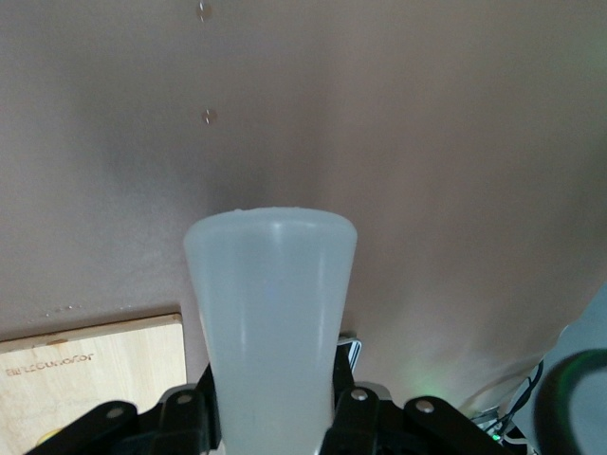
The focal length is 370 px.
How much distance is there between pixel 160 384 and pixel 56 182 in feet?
0.858

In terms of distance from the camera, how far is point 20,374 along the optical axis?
0.343 metres

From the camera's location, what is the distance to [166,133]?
0.932ft

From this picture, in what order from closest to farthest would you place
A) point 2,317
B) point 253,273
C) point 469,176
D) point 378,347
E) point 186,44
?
1. point 253,273
2. point 186,44
3. point 2,317
4. point 469,176
5. point 378,347

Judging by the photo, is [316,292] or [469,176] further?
[469,176]

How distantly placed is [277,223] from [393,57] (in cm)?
24.9

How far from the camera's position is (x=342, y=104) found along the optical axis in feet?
1.057

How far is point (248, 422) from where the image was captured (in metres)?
0.130

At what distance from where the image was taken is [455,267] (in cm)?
53.4

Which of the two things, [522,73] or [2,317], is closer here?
[2,317]

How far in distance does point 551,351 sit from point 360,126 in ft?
3.051

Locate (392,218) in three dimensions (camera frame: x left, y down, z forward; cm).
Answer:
(-10.0, -1.2, 42.7)

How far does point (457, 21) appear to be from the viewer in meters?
0.317

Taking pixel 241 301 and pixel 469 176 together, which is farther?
pixel 469 176

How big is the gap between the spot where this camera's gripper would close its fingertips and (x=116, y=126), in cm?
21.4

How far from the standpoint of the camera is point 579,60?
0.393 meters

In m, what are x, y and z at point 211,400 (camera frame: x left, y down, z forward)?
(0.031, 0.057, 0.122)

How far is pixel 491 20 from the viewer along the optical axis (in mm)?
329

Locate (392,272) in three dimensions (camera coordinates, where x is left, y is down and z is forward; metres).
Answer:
(-0.114, 0.057, 0.485)

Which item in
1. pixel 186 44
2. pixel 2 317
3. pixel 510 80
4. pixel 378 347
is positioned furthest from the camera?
pixel 378 347

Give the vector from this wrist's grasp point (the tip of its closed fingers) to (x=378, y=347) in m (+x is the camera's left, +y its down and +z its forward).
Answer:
(-0.127, 0.128, 0.418)

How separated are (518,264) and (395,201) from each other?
12.59 inches

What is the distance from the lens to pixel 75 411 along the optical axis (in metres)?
0.396

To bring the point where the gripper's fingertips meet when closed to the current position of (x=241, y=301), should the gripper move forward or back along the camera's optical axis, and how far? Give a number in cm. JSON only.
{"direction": "back", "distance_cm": 3.1}

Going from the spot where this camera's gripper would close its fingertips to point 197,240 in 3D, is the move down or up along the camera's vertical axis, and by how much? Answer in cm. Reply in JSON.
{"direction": "up", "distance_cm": 5.5}

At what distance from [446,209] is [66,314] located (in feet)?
1.402

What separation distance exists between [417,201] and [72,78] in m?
0.346
